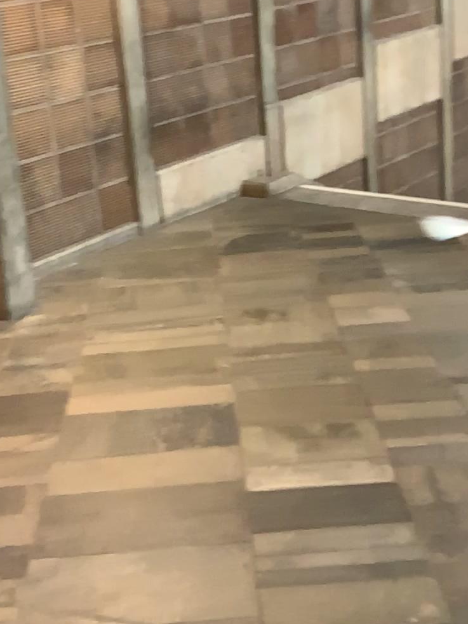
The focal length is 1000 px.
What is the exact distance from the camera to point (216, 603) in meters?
2.58

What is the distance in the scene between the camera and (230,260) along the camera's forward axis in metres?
4.89

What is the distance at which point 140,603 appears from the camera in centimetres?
260

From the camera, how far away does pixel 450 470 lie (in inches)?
121

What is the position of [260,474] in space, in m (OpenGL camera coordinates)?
(0.08, -0.49, -3.12)

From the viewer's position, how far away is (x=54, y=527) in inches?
115

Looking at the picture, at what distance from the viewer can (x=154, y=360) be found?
12.9 ft

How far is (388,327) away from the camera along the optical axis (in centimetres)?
409

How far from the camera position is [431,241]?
498 cm

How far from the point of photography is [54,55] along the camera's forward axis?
15.7ft

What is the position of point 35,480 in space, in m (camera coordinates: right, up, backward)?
(-0.61, -0.51, -3.17)

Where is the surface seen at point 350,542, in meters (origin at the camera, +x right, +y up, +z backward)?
(0.31, -0.60, -2.78)
